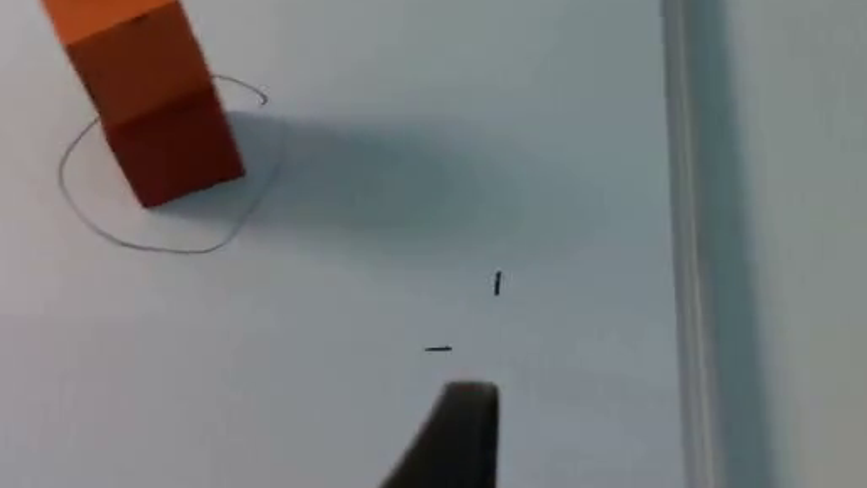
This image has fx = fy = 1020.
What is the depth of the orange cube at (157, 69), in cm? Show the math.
True size ≈ 4.8 cm
Edges: (91, 99), (199, 51)
Apparent size = √((199 - 91)² + (99 - 51)²) = 118 px
Depth = focal length · true size / apparent size = 1020 · 4.8 / 118 = 41.5 cm
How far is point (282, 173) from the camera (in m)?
0.502
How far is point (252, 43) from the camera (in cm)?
56.6
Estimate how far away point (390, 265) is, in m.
0.463
